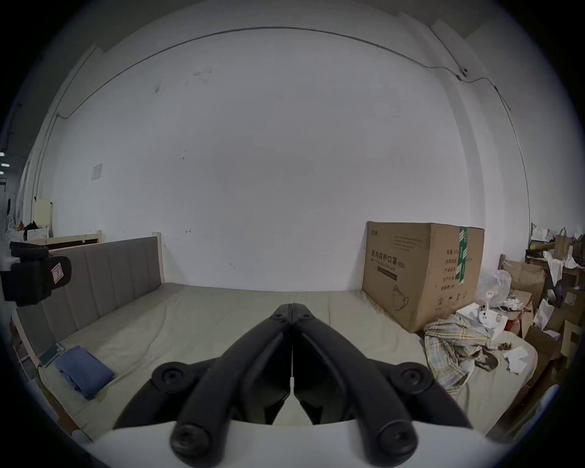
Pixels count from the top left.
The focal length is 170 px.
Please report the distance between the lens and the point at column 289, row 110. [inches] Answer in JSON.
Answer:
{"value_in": 41.3}
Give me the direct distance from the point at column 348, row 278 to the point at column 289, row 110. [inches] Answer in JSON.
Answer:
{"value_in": 51.1}
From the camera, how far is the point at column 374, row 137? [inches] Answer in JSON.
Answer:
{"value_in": 42.6}
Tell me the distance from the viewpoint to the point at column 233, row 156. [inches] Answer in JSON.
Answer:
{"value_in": 41.7}
